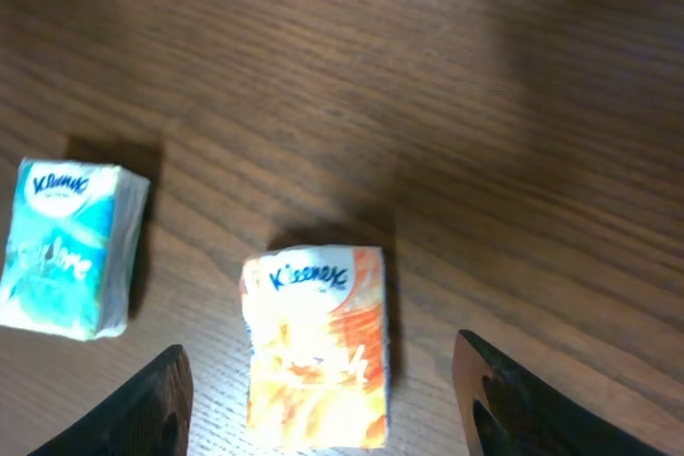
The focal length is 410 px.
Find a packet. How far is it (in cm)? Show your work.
Location: (313, 286)
Edge pixels: (252, 350), (385, 344)
Size in pixels = √((385 - 252)² + (350 - 344)²) = 133 px
Physical size ≈ 5.0 cm
Depth = focal length × physical size / size in pixels = 410 × 5.0 / 133 = 15.4 cm
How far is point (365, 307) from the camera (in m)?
0.148
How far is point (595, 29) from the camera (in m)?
0.173
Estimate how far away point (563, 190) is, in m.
0.170
